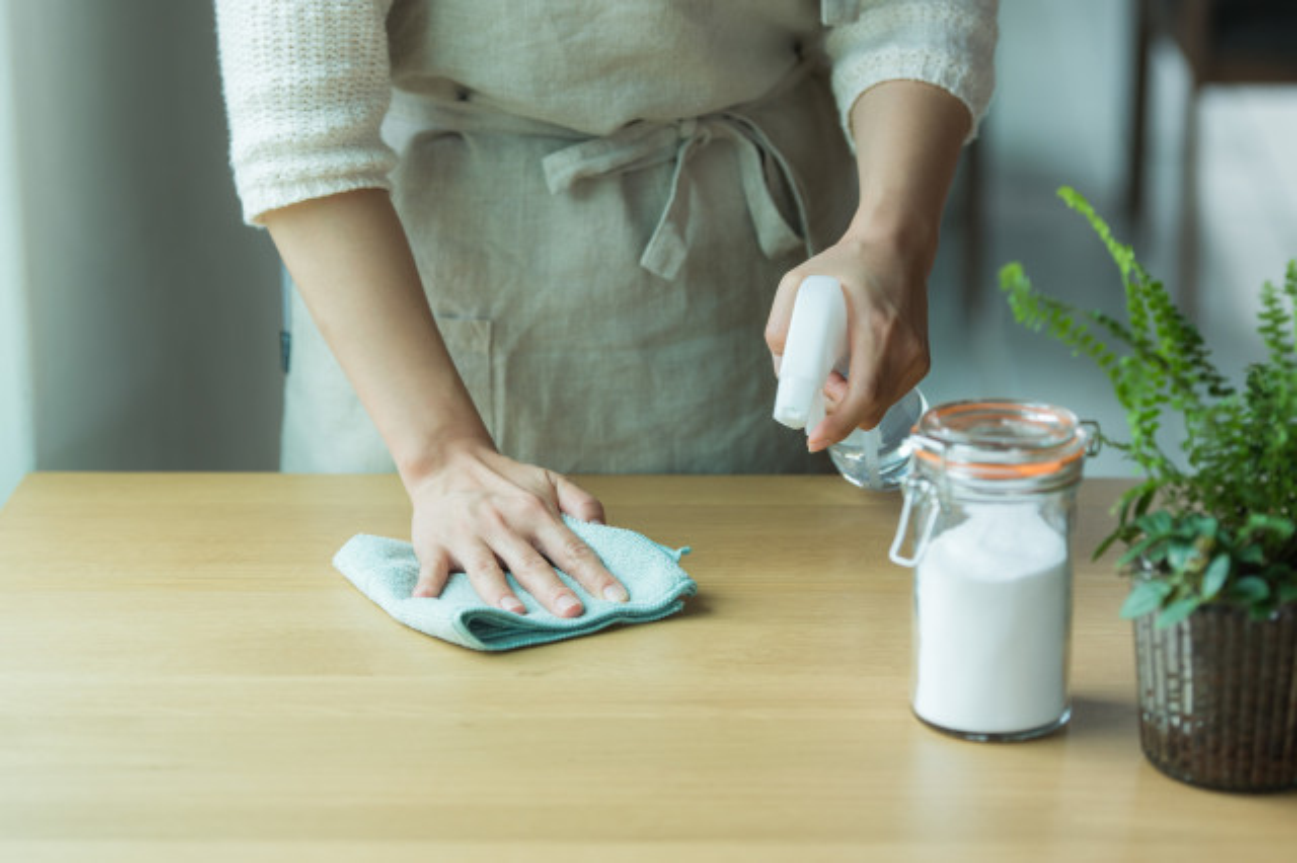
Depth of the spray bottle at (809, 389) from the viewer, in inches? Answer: 51.9 inches
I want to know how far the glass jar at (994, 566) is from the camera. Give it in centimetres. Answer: 119.1 centimetres
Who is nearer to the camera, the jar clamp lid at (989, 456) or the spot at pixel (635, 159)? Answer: the jar clamp lid at (989, 456)
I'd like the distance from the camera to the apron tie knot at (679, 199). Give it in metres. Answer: 1.690 metres
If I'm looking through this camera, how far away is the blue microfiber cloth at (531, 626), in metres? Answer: 1.326 metres
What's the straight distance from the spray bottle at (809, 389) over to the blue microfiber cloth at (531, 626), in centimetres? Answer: 19.4 centimetres
